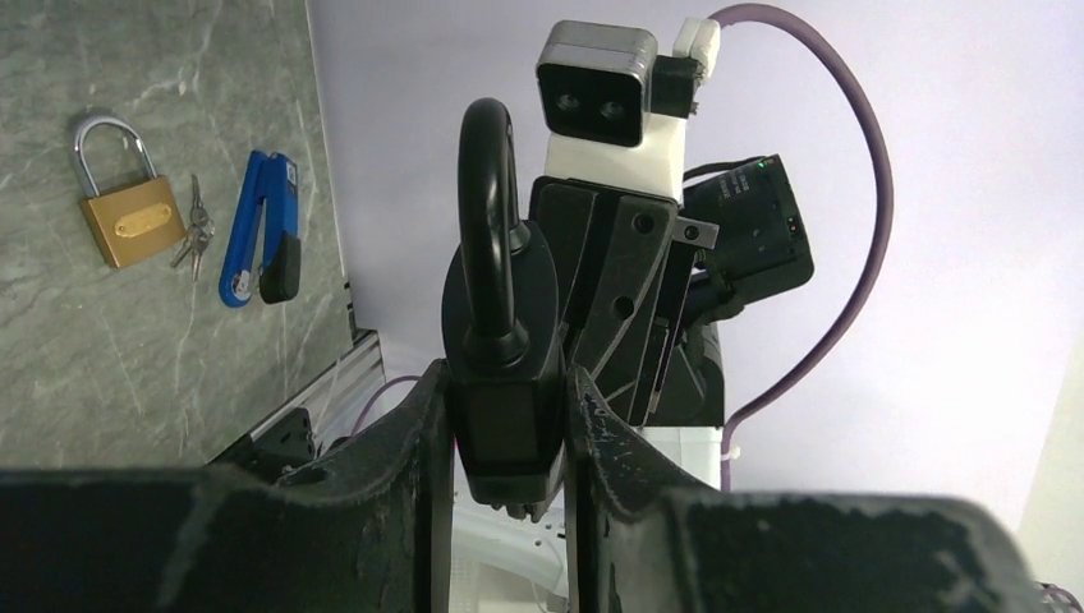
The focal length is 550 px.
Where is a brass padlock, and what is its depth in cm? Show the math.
Position in the image: (133, 217)
Opposite edges: (80, 203), (154, 171)
Size in pixels = sqrt((154 - 80)^2 + (203 - 171)^2) = 81 px
Real size: about 6.0 cm
Distance from the camera = focal length * real size / size in pixels = 550 * 6.0 / 81 = 40.7 cm
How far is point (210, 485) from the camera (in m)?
0.035
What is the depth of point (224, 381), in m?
0.511
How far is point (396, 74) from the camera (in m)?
0.657
